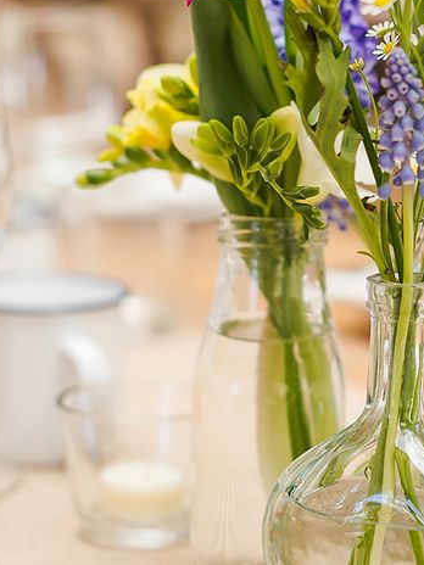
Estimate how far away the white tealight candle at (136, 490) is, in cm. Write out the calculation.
Endpoints: (98, 490), (186, 490)
Physical size ≈ 3.8 cm
Apparent size = 186 - 98 = 88 px
Focal length ≈ 2690 px
Depth = focal length · physical size / apparent size = 2690 · 3.8 / 88 = 116.2 cm
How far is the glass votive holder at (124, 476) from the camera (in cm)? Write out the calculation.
Endpoints: (124, 381), (124, 549)
Physical size ≈ 7.3 cm
Apparent size = 549 - 381 = 168 px
Depth = focal length · physical size / apparent size = 2690 · 7.3 / 168 = 116.9 cm
